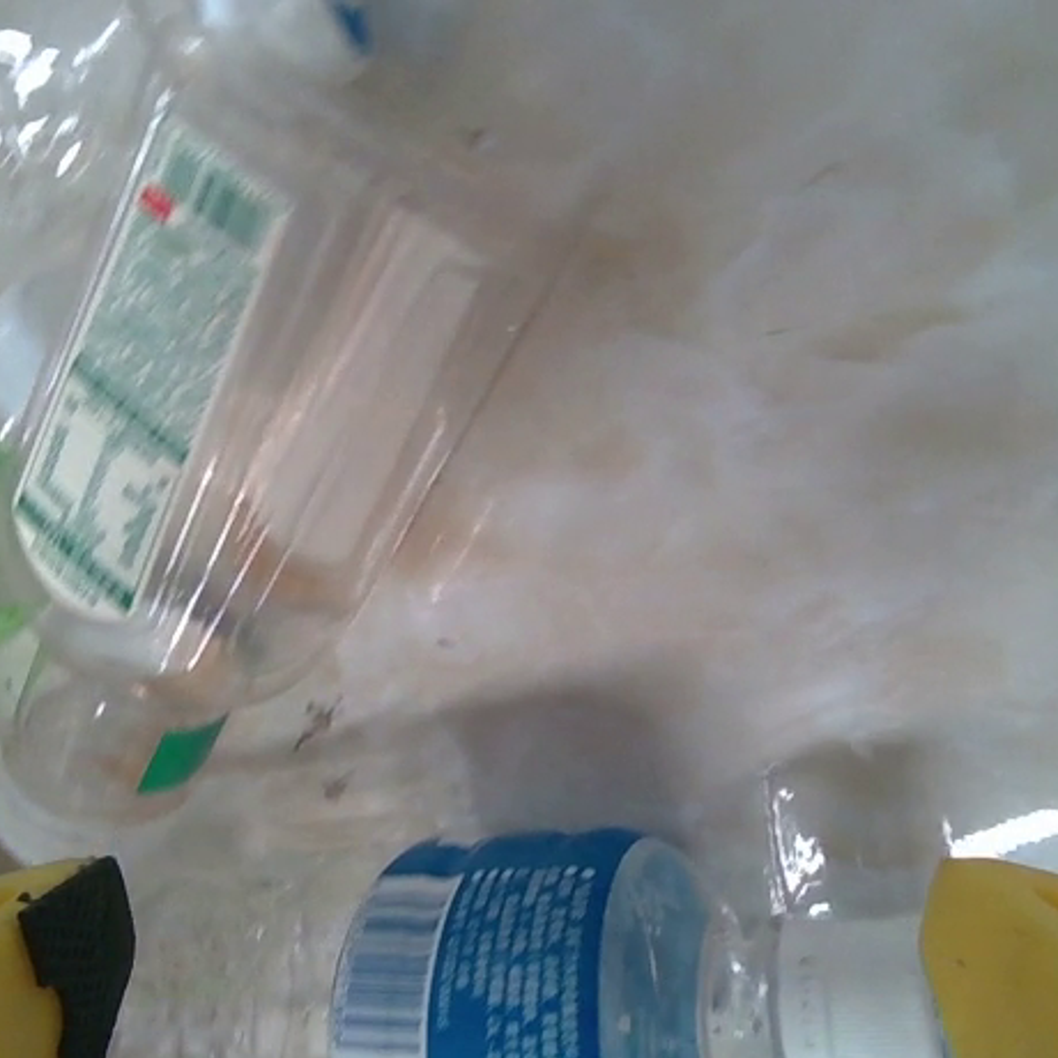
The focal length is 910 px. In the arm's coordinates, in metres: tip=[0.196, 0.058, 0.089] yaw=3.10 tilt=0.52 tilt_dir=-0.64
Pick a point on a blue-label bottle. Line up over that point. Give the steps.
Blue-label bottle: at (555, 967)
Spot straight below the gripper: (716, 684)
Error right in the image ~ -0.008 m
Error up in the image ~ -0.026 m
Image right, in the arm's axes = (cos(yaw), sin(yaw)) = (cos(3.10), sin(3.10)) = (-0.999, 0.042)
Image up, in the arm's axes = (-sin(yaw), cos(yaw)) = (-0.042, -0.999)
Move = error right * image right + error up * image up = -0.008 * (-0.999, 0.042) + (-0.026) * (-0.042, -0.999) = (0.009, 0.026) m
New position = tip + move = (0.196, 0.058) + (0.009, 0.026) = (0.205, 0.084) m
Length of the move = sqrt(0.009**2 + 0.026**2) = 0.028 m
Lined up to begin with (within 0.02 m)? 0.028 >= 0.02, so no
